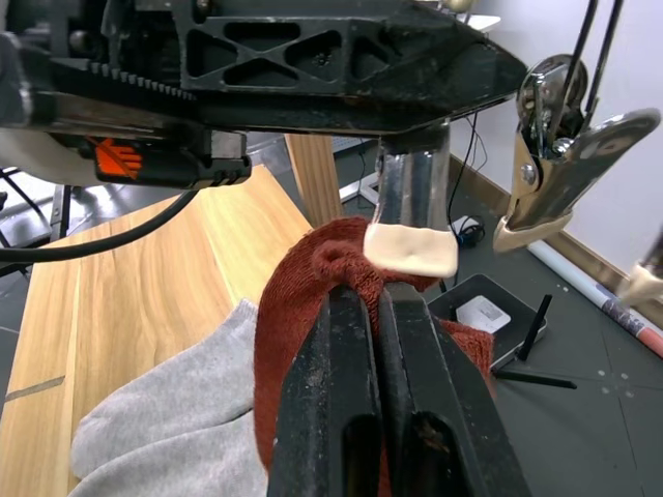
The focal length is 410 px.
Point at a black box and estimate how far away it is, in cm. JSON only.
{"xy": [487, 311], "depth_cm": 102.7}
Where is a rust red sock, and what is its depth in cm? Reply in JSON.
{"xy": [311, 299], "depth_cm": 10.5}
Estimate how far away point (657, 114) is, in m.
0.10
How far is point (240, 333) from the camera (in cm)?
32.0
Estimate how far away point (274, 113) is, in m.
0.08
